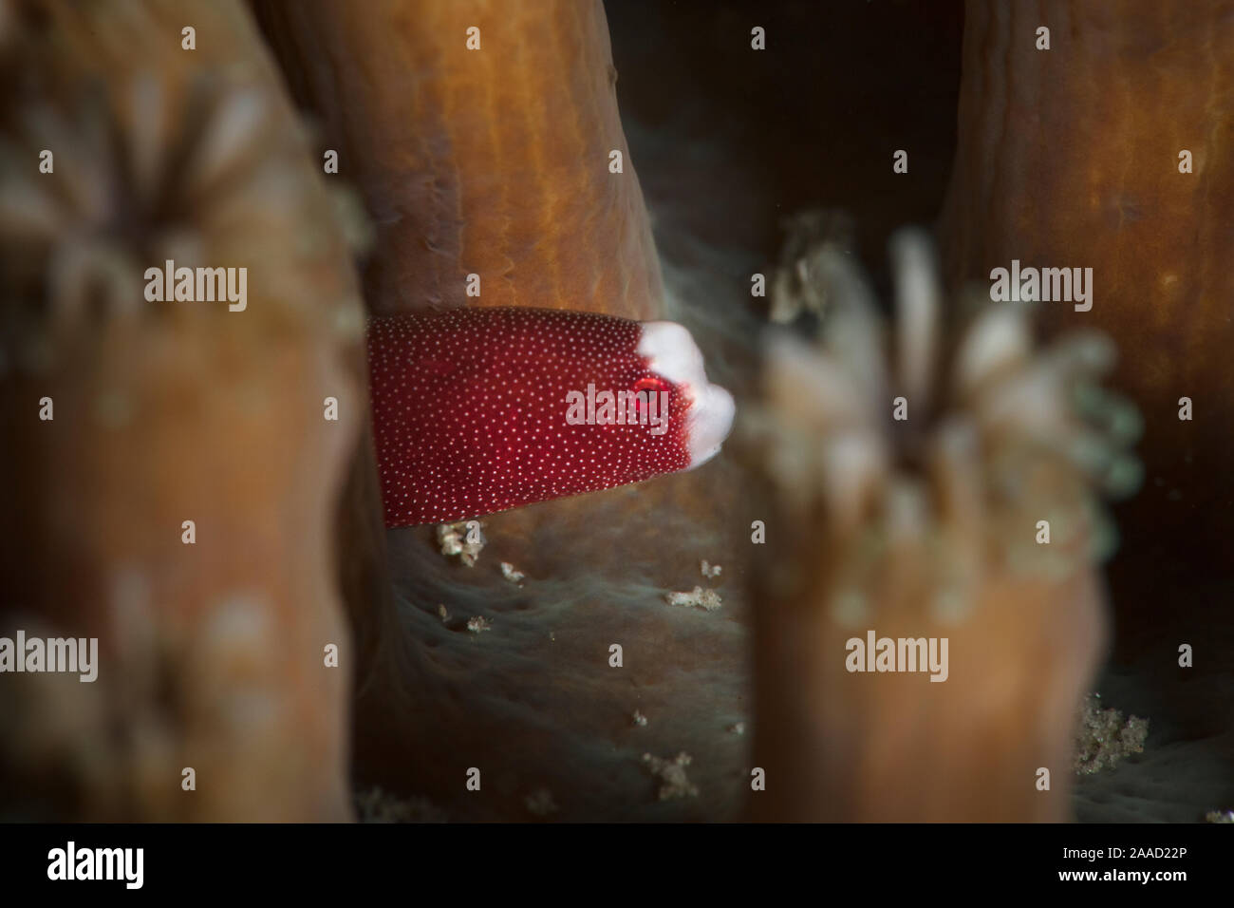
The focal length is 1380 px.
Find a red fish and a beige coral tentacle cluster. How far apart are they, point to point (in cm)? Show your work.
Red fish: pixel (531, 407), depth: about 5.3 cm
Beige coral tentacle cluster: pixel (948, 430), depth: about 3.4 cm
Offset in the image plane: about 1.1 cm
Depth offset = 5.3 - 3.4 = 1.9 cm
Straight-line distance = sqrt(offset in the image plane^2 + depth offset^2) = sqrt(1.1^2 + 1.9^2) = 2.2 cm
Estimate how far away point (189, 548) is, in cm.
3.4
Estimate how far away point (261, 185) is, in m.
0.035
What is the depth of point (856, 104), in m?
0.079
